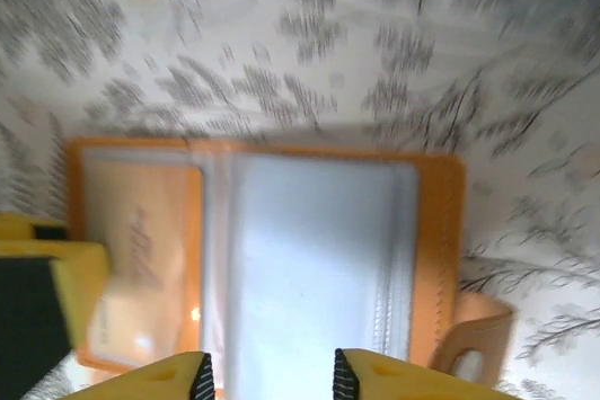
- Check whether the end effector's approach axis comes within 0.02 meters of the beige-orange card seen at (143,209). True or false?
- False
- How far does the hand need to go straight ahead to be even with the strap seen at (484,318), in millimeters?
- Around 39 millimeters to go.
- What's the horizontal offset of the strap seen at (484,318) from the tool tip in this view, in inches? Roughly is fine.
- About 3 inches to the right, I think.
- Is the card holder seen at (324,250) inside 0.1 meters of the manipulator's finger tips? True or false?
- True
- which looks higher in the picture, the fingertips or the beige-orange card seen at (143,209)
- In the picture, the beige-orange card seen at (143,209) appears higher than the fingertips.
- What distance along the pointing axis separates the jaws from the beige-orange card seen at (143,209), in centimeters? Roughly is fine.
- I'd say 9 centimeters.
